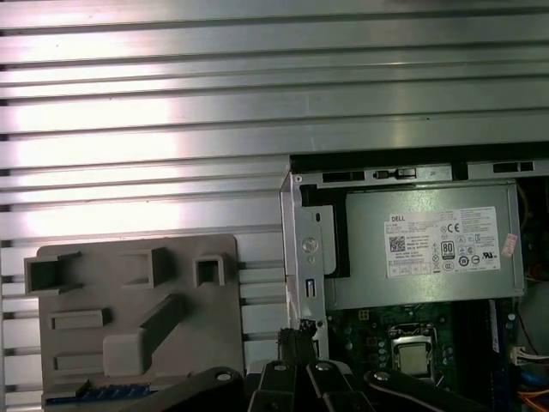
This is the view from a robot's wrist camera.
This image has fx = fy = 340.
Q1. Measure pixel x=434, y=222 to pixel x=285, y=286, straight line.
(A) 12.6 cm
(B) 19.5 cm
(C) 30.3 cm
A1. B

Q2. How much further from the camera does pixel x=388, y=136 appear to be than pixel x=434, y=222?
(A) 11.1 cm
(B) 16.1 cm
A2. B

Q3. For this image, determine the depth of pixel x=285, y=286.
(A) 60.5 cm
(B) 37.8 cm
A3. B

Q4. What's the distance from my viewpoint to pixel x=469, y=275?
(A) 40.9 cm
(B) 22.5 cm
A4. B

Q5. Not the pixel distance, the real one: how far is pixel x=404, y=186 from pixel x=406, y=232?
(A) 3.0 cm
(B) 4.5 cm
A5. A

